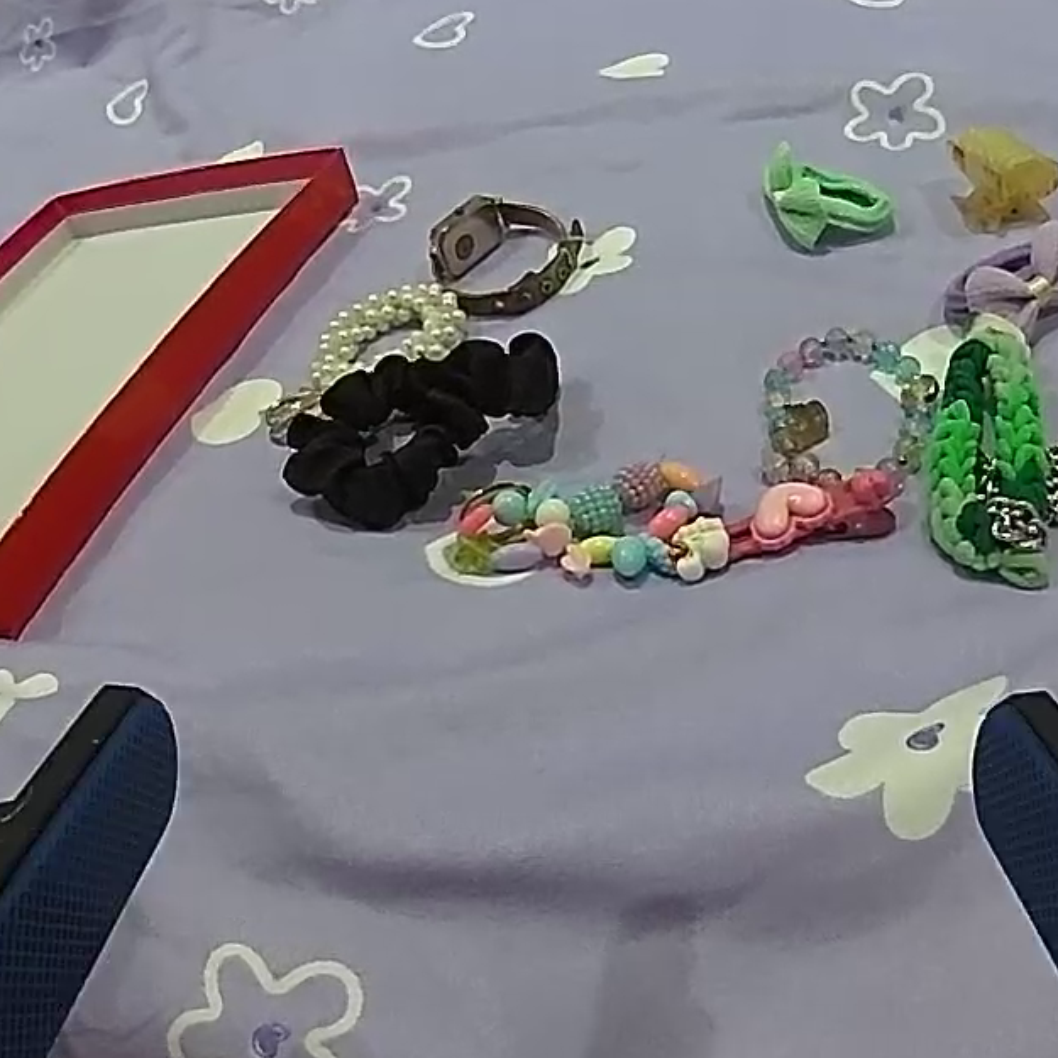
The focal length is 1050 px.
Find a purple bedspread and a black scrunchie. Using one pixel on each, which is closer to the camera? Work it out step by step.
Purple bedspread: at (578, 1035), depth ≈ 16.5 cm
Black scrunchie: at (371, 476), depth ≈ 30.4 cm
Comparison: 16.5 < 30.4
Answer: purple bedspread
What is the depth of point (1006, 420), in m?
0.264
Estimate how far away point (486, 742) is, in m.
0.217
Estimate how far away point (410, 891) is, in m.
0.191
